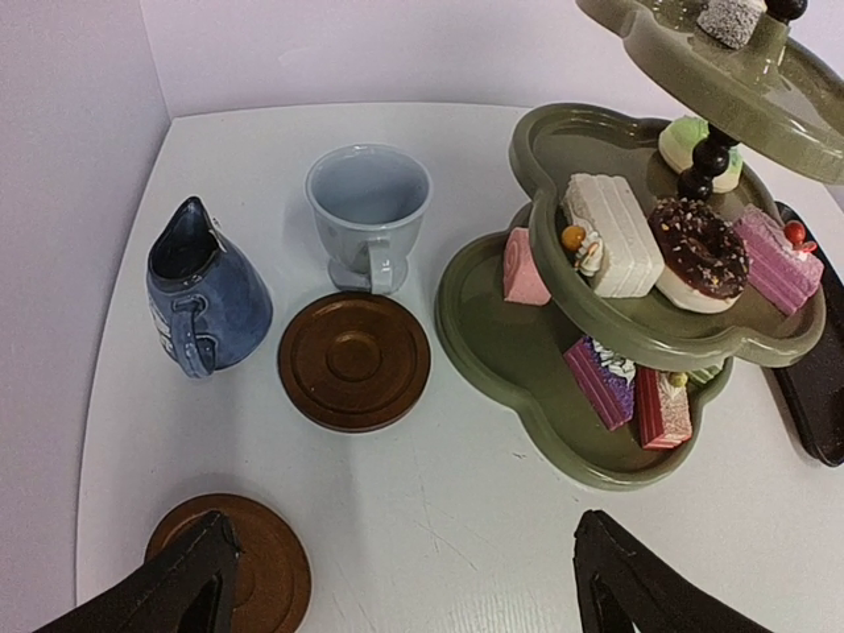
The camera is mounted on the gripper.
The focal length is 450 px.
If someone blew on the brown saucer at x=273, y=563 from the side facing the middle of the photo, which way would it drift in the image, left or right? Return JSON. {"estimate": "left"}
To swap the dark-blue cup at x=205, y=290 and the pale cup at x=369, y=211, which way should someone at the camera slide the pale cup at x=369, y=211, right or left? Return JSON. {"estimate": "left"}
Of left or right, which half of the picture contains the dark-blue cup at x=205, y=290? Return JSON. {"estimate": "left"}
